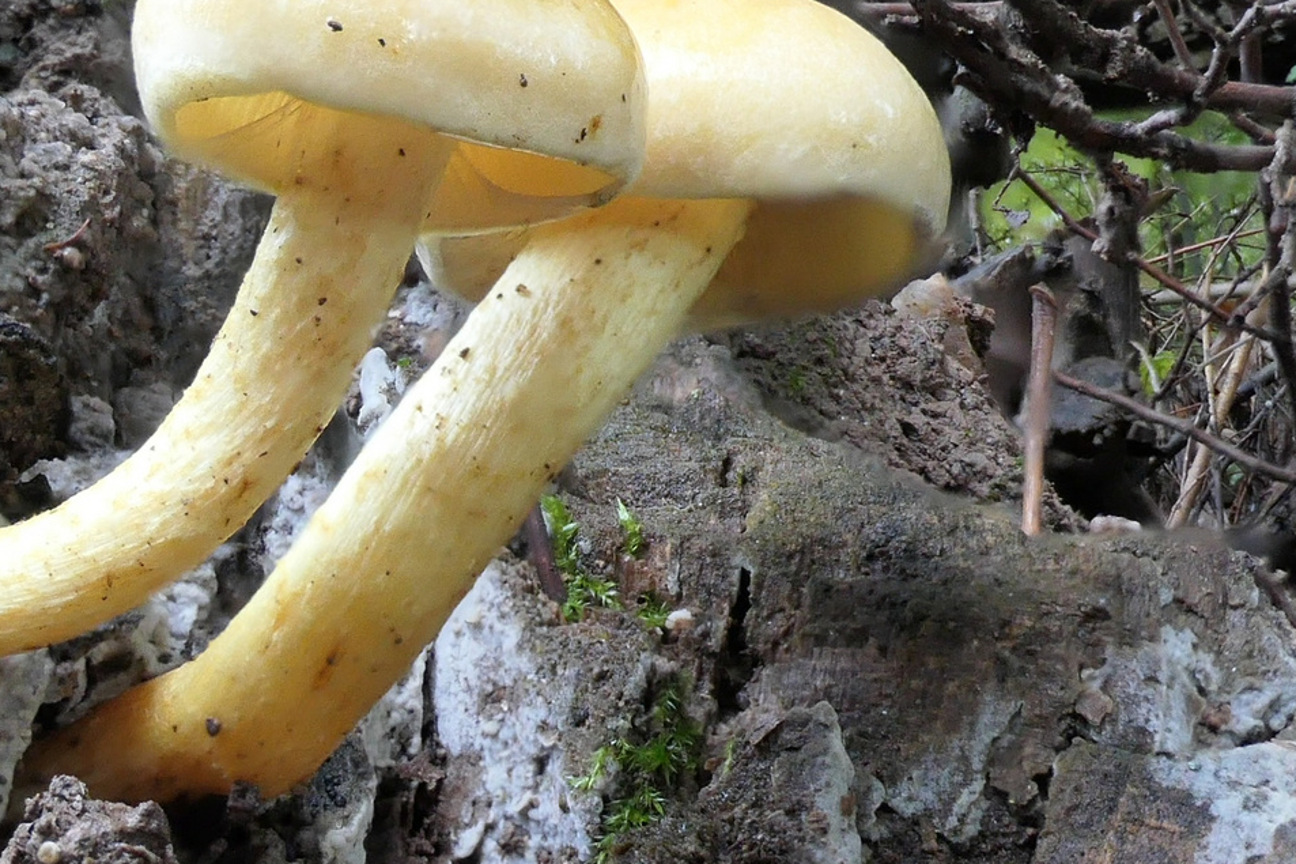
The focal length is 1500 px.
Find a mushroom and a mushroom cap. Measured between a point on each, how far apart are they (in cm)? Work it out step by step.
Mushroom: pixel (551, 366), depth ≈ 13.7 cm
Mushroom cap: pixel (766, 144), depth ≈ 12.7 cm
Offset in the image plane ≈ 2.6 cm
Depth offset = 13.7 − 12.7 = 1.0 cm
Total distance = √(offset in the image plane² + depth offset²) = √(2.6² + 1.0²) = 2.8 cm
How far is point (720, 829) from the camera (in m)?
0.149
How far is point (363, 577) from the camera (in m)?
0.135
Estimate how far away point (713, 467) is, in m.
0.182
